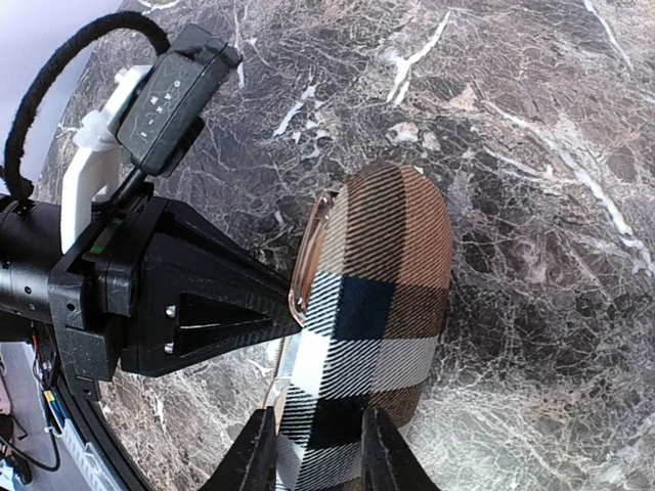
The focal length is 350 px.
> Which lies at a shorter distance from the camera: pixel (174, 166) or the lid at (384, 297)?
The lid at (384, 297) is nearer the lens.
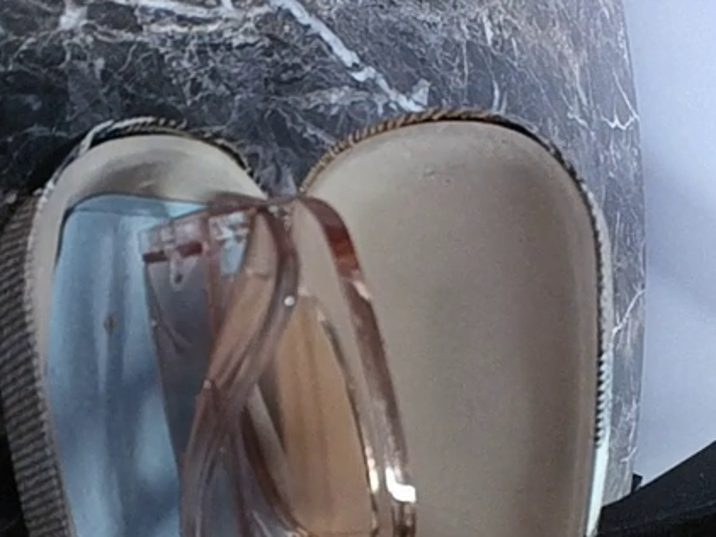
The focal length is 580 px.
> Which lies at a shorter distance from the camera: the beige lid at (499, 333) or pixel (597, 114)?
The beige lid at (499, 333) is nearer the lens.
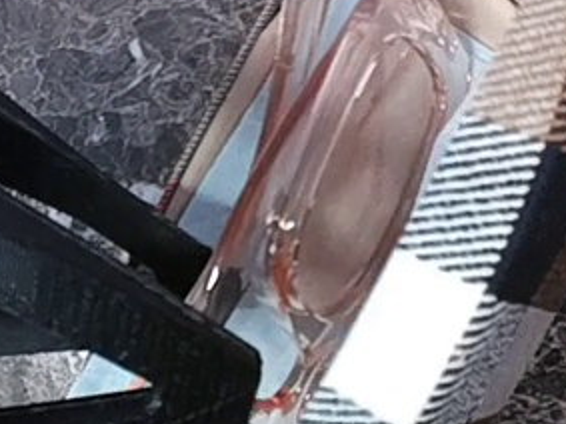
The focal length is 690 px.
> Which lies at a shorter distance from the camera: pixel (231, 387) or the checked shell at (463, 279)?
The checked shell at (463, 279) is nearer the lens.
